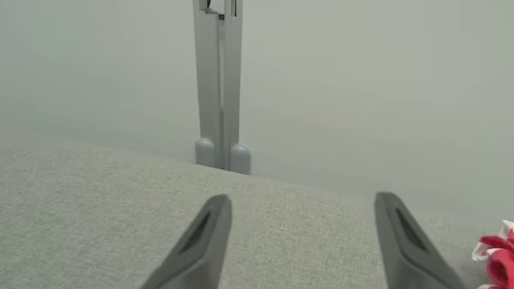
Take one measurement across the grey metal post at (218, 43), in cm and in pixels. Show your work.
Real span: about 7.9 cm
Endpoints: (195, 45), (241, 43)
Span in the image = sqrt((241 - 195)^2 + (45 - 43)^2) = 46 px
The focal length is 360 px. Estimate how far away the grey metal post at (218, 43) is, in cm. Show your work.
Depth = focal length * real span / span in the image = 360 * 7.9 / 46 = 61.8 cm
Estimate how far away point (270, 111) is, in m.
0.636
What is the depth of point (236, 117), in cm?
65.8
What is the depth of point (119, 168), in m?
0.361
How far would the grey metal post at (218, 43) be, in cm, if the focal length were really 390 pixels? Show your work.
Depth = focal length * real span / span in the image = 390 * 7.9 / 46 = 67.0 cm
